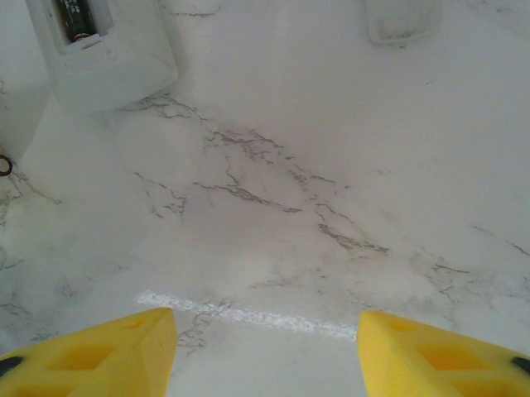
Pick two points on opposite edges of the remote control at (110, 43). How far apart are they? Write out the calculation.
Real span ~ 4.7 cm
Edges: (46, 61), (166, 29)
Span in the image = sqrt((166 - 46)**2 + (61 - 29)**2) = 124 px
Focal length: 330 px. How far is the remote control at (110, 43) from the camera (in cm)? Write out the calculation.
Distance from the camera = focal length * real span / span in the image = 330 * 4.7 / 124 = 12.5 cm
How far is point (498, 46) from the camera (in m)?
0.118
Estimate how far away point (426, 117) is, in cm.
12.5
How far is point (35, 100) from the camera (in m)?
0.149
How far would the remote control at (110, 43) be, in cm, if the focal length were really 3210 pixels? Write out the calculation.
Distance from the camera = focal length * real span / span in the image = 3210 * 4.7 / 124 = 121.7 cm
